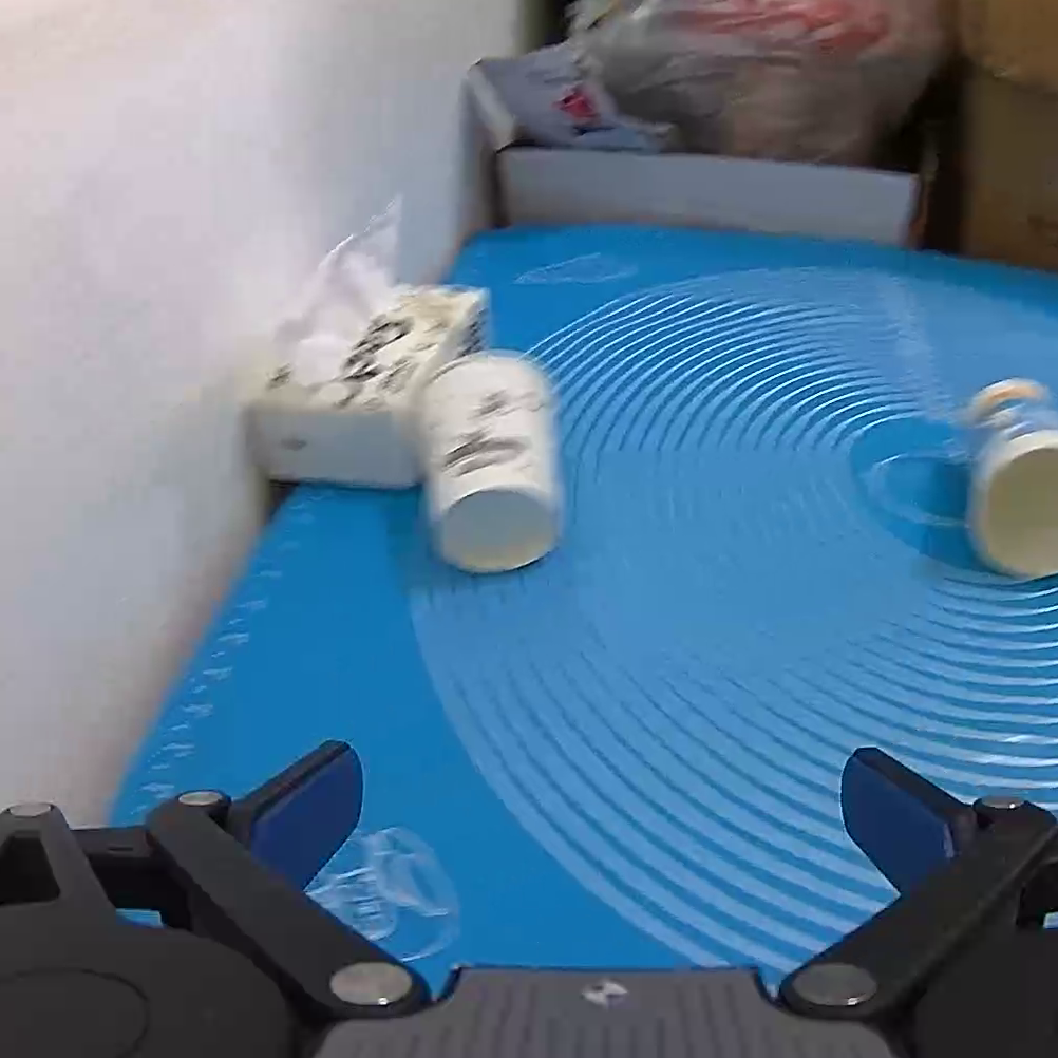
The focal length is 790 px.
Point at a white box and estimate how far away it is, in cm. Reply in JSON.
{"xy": [702, 184], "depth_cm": 61.1}
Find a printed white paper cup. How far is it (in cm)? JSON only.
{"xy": [490, 470], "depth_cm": 30.9}
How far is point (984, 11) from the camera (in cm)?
46.6
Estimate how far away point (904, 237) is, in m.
0.605
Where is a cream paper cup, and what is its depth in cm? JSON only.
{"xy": [1039, 502], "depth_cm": 30.6}
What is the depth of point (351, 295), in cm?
37.7
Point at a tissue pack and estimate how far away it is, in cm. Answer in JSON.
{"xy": [362, 394], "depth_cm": 35.3}
